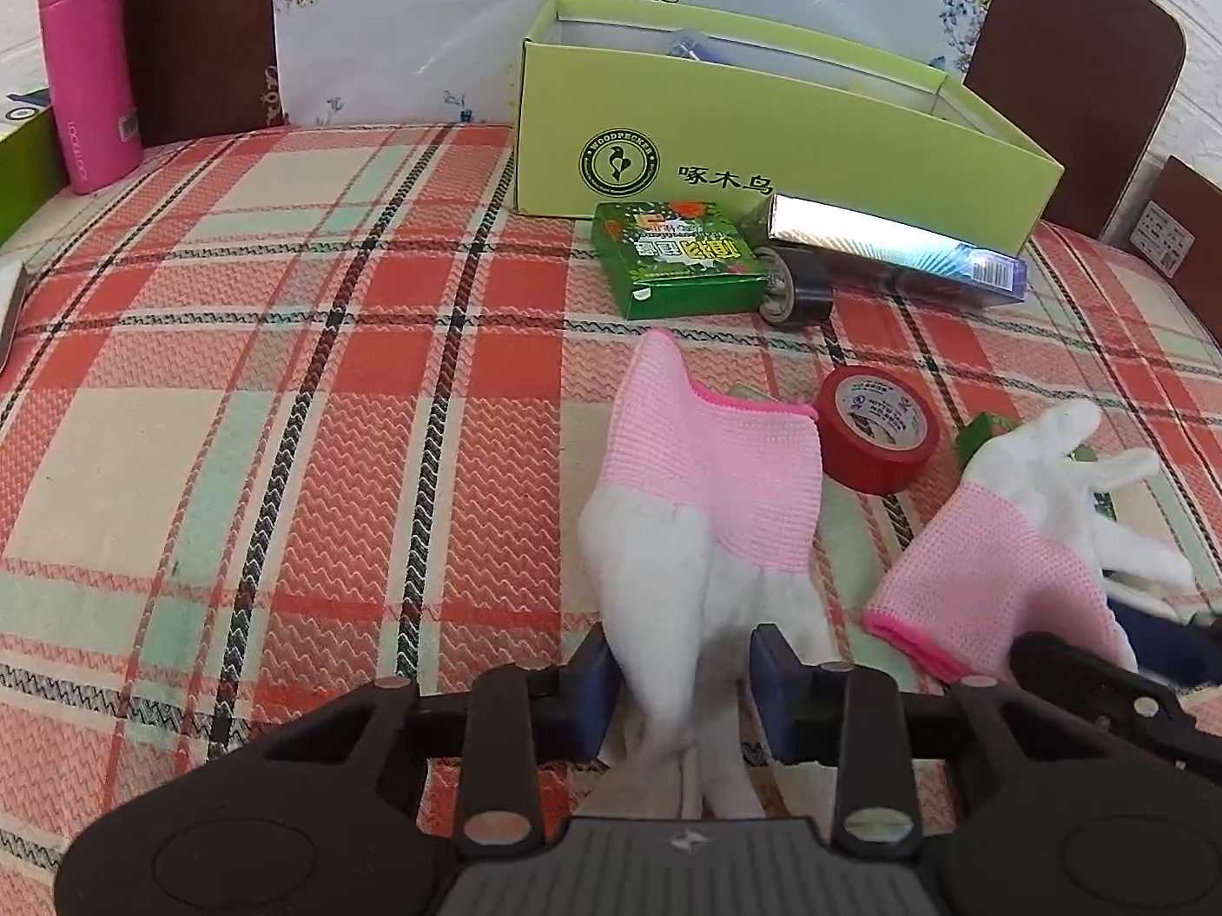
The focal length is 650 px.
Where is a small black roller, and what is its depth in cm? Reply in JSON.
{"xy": [798, 277], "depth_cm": 24.6}
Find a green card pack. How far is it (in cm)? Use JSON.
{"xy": [673, 261], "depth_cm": 24.7}
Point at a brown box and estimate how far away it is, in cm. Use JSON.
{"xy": [1218, 277], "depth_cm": 39.7}
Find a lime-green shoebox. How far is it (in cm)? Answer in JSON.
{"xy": [817, 116], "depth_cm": 25.1}
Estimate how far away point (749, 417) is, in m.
0.187
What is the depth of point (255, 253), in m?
0.234
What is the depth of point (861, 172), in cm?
27.5
